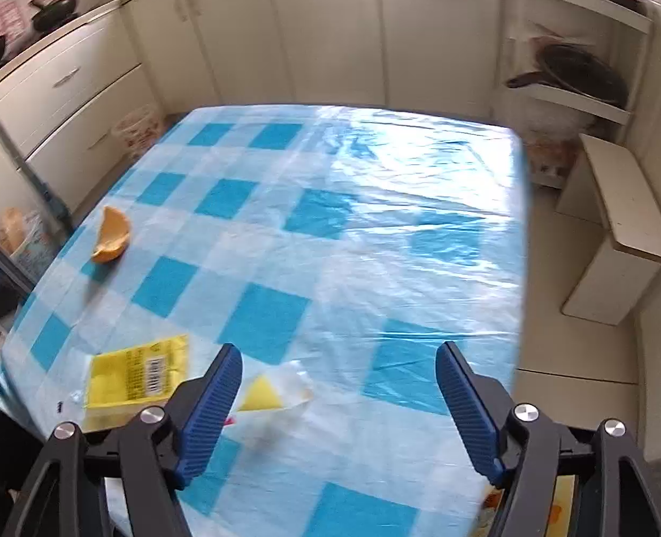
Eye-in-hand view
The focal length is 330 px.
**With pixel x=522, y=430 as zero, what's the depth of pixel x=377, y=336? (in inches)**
Approx. 5.8 inches.

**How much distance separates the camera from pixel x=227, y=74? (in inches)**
Approx. 44.5 inches.

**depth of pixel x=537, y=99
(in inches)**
Approx. 25.6 inches.

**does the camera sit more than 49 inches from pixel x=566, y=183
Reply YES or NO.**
NO.

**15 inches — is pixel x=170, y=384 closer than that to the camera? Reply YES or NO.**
YES.

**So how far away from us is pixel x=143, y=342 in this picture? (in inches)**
Approx. 9.2 inches.

